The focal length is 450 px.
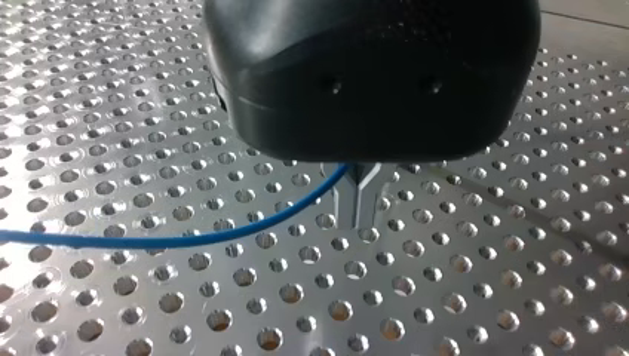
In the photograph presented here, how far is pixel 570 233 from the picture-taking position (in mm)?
205

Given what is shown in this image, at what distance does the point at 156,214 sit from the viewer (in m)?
0.20

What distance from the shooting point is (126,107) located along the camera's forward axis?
25.2cm

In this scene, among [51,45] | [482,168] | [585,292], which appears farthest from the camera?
[51,45]

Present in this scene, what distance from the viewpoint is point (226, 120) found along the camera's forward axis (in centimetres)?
24.7

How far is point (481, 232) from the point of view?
0.665ft

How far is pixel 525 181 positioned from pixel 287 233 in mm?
124

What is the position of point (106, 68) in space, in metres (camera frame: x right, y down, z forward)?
(-0.129, -0.073, 0.276)

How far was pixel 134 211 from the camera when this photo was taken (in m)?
0.20

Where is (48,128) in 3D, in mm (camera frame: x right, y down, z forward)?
(-140, -31, 236)

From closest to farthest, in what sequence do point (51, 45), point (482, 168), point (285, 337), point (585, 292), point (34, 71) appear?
point (285, 337) → point (585, 292) → point (482, 168) → point (34, 71) → point (51, 45)

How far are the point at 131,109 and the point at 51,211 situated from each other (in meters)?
0.08

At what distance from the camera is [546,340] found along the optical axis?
0.17 meters

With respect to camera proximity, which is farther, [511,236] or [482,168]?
[482,168]

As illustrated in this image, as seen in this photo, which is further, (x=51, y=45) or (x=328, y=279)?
(x=51, y=45)

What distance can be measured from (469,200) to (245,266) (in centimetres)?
11.1

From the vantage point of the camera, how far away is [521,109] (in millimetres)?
270

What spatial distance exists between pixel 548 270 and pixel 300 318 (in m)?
0.11

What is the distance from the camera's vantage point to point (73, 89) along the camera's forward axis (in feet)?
0.85

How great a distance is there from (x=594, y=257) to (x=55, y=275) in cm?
22.3

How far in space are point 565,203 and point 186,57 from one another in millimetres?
235

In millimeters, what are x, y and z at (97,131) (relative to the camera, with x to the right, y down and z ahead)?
(-116, -30, 237)

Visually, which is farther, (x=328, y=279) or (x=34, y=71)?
(x=34, y=71)
